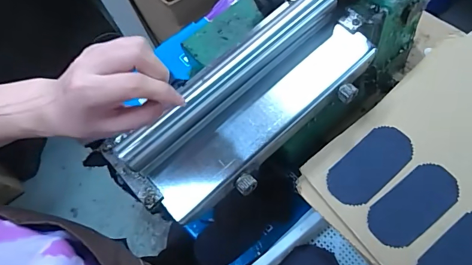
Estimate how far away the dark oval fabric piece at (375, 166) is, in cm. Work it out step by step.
Edges: (335, 198), (404, 133)
Physical span ≈ 13.3 cm
Span in the image = sqrt((404 - 335)^2 + (198 - 133)^2) = 95 px
Focal length ≈ 370 px
Depth = focal length * physical span / span in the image = 370 * 13.3 / 95 = 51.8 cm
